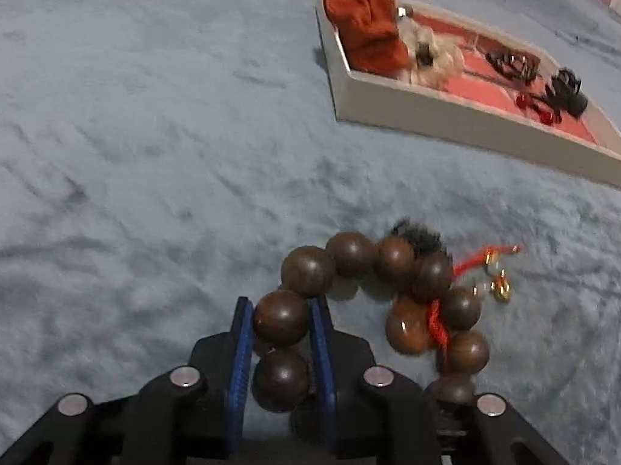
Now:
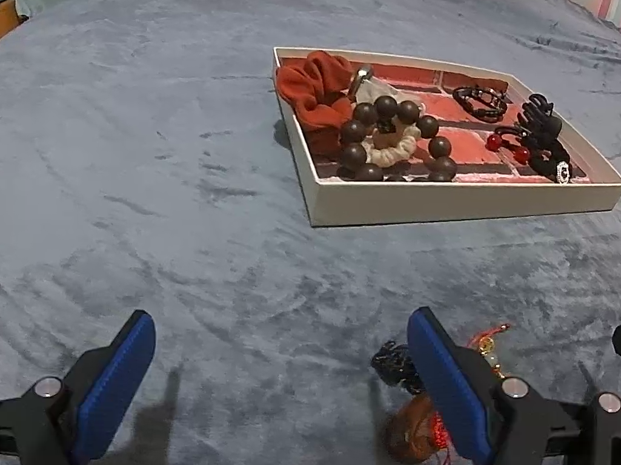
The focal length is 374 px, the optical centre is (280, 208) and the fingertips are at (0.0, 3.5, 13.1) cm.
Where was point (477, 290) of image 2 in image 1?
[488, 206]
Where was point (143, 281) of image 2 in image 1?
[165, 137]
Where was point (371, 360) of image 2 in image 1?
[378, 241]
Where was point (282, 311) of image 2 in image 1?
[298, 179]
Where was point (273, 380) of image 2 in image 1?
[279, 239]
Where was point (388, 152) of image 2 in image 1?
[419, 75]
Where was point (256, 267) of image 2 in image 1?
[278, 139]
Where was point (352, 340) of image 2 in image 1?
[363, 219]
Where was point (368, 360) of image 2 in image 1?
[376, 240]
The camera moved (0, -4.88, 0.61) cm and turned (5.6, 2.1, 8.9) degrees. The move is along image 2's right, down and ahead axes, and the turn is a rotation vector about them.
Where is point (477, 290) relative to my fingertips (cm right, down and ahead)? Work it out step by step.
Match in image 1: (488, 206)
Lens distortion: too large to triangulate
Depth by eye ≈ 19.8 cm
Right of the camera ≈ 11.8 cm
Down from the camera ≈ 4.9 cm
Offset = (right, down, depth) - fingertips = (11.8, 4.9, 19.8) - (0.0, 3.5, 13.1) = (11.8, 1.4, 6.7) cm
Between the fingers? no
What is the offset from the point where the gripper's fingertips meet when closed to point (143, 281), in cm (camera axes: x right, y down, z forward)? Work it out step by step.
Match in image 1: (165, 137)
Lens distortion: too large to triangulate
Depth by eye ≈ 19.1 cm
Right of the camera ≈ -7.4 cm
Down from the camera ≈ 4.0 cm
Offset = (right, down, depth) - fingertips = (-7.4, 4.0, 19.1) - (0.0, 3.5, 13.1) = (-7.4, 0.5, 6.0) cm
Between the fingers? no
